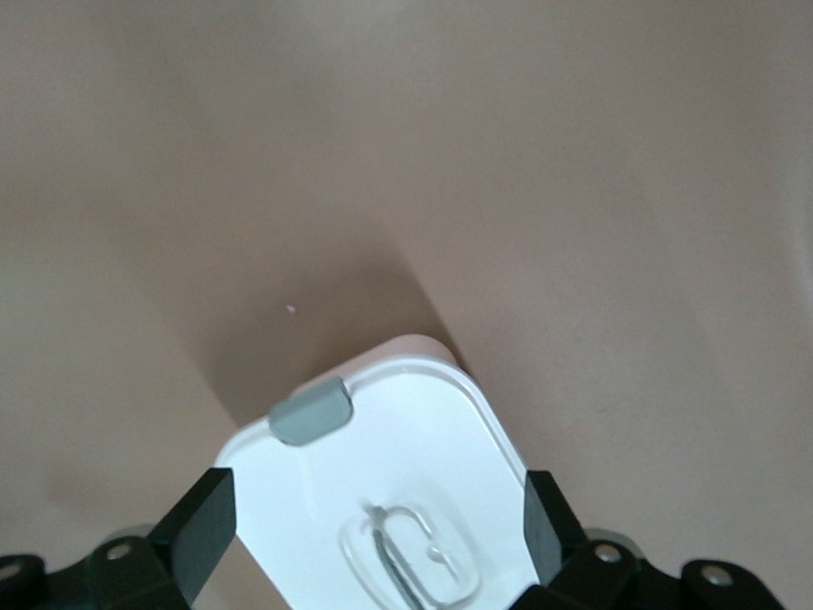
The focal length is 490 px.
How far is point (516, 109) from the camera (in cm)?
44.7
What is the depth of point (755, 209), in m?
0.463
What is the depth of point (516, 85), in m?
0.442
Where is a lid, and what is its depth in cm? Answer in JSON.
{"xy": [385, 505], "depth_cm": 38.9}
